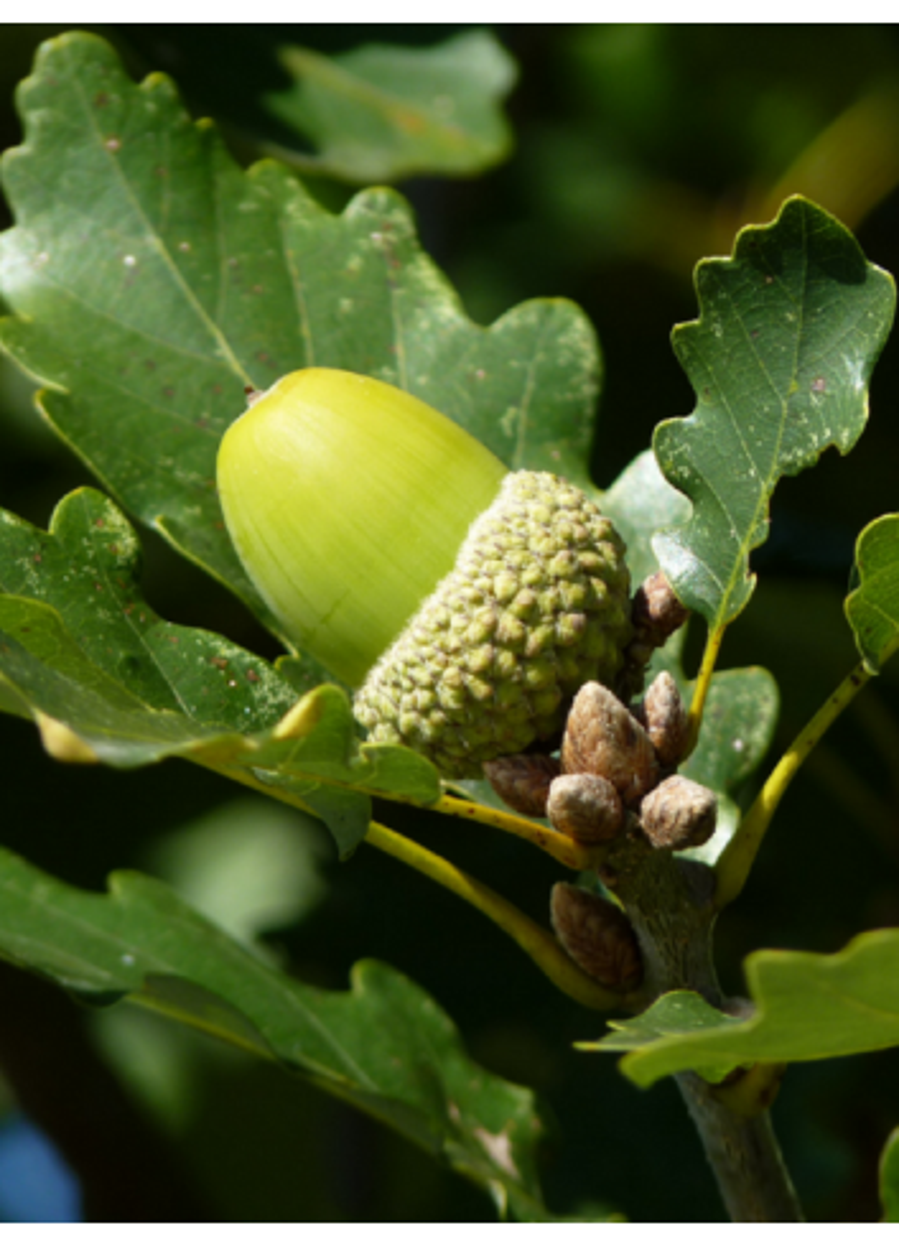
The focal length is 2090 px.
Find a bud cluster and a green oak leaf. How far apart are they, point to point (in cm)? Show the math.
Bud cluster: pixel (617, 788), depth ≈ 12.7 cm
Green oak leaf: pixel (767, 393), depth ≈ 13.5 cm
Gap in the image plane ≈ 2.7 cm
Depth gap = 13.5 - 12.7 = 0.8 cm
Straight-line distance = √(gap in the image plane² + depth gap²) = √(2.7² + 0.8²) = 2.8 cm
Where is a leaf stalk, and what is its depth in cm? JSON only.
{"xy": [778, 791], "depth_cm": 13.0}
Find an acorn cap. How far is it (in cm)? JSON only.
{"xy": [508, 630], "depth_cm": 13.1}
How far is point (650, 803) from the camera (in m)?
0.13
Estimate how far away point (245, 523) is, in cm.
13.5
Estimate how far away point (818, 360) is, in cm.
13.4
